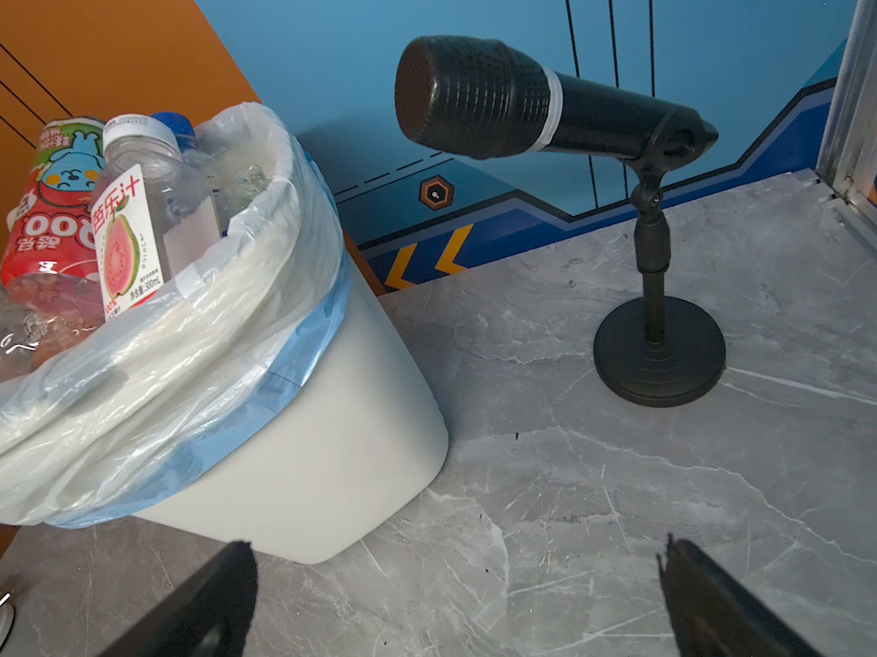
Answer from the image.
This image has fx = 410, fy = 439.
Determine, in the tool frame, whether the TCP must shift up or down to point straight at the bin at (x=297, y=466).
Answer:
Shift down.
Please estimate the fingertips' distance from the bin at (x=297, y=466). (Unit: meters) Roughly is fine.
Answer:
approx 0.23 meters
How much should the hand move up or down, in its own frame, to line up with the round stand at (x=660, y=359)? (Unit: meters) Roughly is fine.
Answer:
The gripper should go 0.11 meters down.
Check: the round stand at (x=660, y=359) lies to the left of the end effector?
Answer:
Nope.
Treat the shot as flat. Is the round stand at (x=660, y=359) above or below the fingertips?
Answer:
In the shot, the round stand at (x=660, y=359) is above the fingertips.
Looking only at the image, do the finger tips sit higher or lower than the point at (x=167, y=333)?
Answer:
The finger tips are lower in the image.
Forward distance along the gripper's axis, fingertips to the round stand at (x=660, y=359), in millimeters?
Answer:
Close to 261 millimeters.
